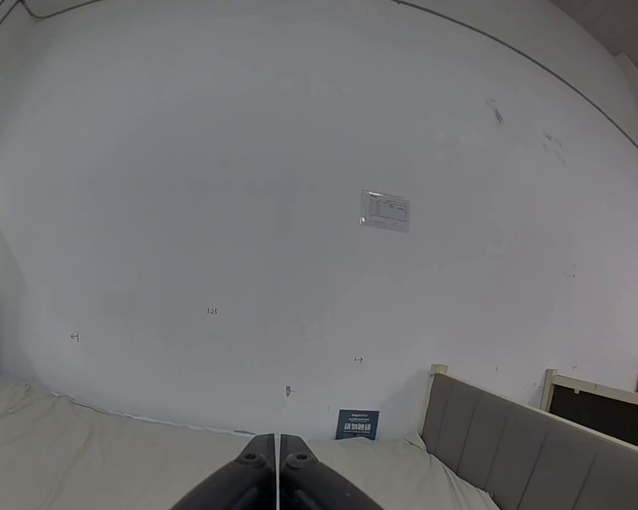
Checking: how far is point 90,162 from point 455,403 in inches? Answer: about 73.4 inches
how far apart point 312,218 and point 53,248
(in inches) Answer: about 47.9 inches
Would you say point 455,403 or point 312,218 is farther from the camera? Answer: point 312,218
